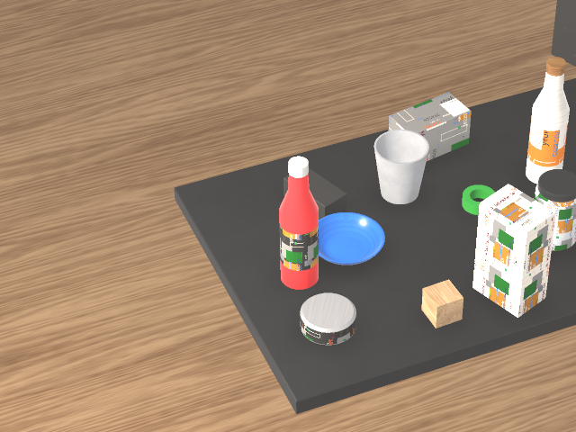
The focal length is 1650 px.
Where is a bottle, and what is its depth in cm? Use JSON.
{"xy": [299, 229], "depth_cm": 249.4}
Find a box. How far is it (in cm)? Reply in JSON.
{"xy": [513, 249], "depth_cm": 244.9}
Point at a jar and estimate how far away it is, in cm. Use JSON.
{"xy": [561, 201], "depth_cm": 256.2}
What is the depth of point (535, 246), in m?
2.445
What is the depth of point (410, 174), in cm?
267.3
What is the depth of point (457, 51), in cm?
413.4
